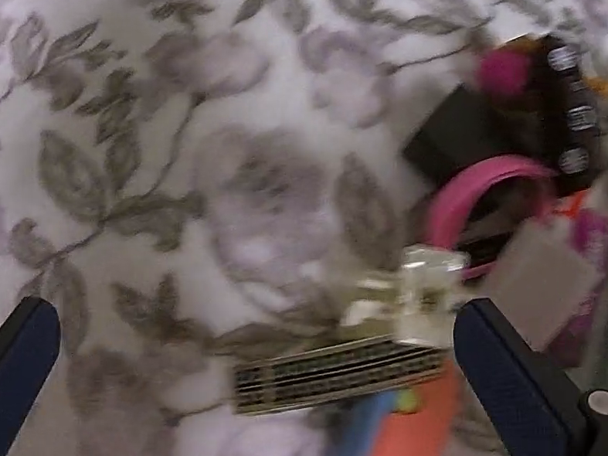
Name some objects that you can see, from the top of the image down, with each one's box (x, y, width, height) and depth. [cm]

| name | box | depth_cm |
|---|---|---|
| pink pom pom | [478, 49, 54, 51] | 20.9 |
| pink tape roll | [424, 155, 131, 123] | 18.1 |
| clear plastic object | [341, 245, 128, 103] | 15.4 |

